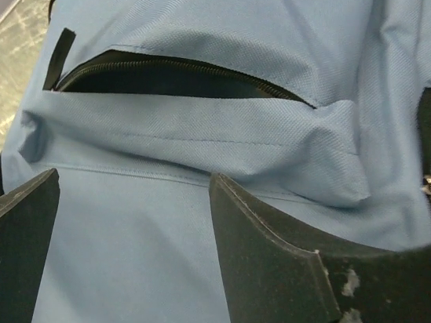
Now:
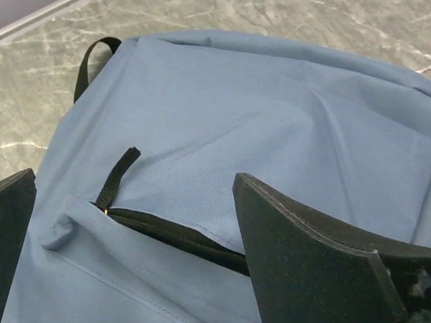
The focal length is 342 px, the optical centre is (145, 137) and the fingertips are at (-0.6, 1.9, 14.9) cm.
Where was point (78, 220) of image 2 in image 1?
[32, 109]
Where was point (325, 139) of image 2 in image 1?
out of view
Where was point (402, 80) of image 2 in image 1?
out of view
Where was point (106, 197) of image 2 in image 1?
[52, 78]
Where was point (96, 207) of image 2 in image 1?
[45, 90]
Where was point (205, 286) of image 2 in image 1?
[157, 116]
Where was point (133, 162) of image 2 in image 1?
[72, 43]
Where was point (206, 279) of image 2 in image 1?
[156, 108]
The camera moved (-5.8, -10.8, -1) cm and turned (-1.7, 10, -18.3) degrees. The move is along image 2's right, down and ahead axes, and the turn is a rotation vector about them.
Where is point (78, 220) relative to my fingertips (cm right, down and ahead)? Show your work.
Match in image 1: (32, 109)
Lens distortion: small
Without the rotation = (32, 109) rotated by (1.7, -10, 18.3) degrees = (-21, 50)
Shift in y = 50 - 220 = -170 px
Pixels from centre = 50 - 137 = -87 px
Depth = (focal length * move down - pixels from centre * move ahead) / shift = (342 * (-10.8) - (-87) * (-1)) / (-170) = (-3693.6 - 87) / (-170) = -3780.6 / (-170) = 22.2 cm
Right of the camera = (x - centre x) * depth / focal length = (78 - 145) * 22.2 / 342 = -4.3 cm
Down from the camera = (y - centre y) * depth / focal length = (220 - 137) * 22.2 / 342 = 5.4 cm
From the fingertips = (right, down, depth) - fingertips = (-4.3, 5.4, 22.2) - (-0.6, 1.9, 14.9) = (-3.7, 3.5, 7.3) cm
If I closed now, would that point be between the fingertips? no
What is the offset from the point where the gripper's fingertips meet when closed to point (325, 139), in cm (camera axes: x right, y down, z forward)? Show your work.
Match in image 1: out of view, so can't triangulate
Depth ~ 21.9 cm
Right of the camera = (x - centre x) * depth / focal length = (325 - 145) * 21.9 / 342 = 11.5 cm
Down from the camera = (y - centre y) * depth / focal length = (139 - 137) * 21.9 / 342 = 0.1 cm
From the fingertips = (right, down, depth) - fingertips = (11.5, 0.1, 21.9) - (-0.6, 1.9, 14.9) = (12.1, -1.8, 7.0) cm
If I closed now, would that point be between the fingertips? no
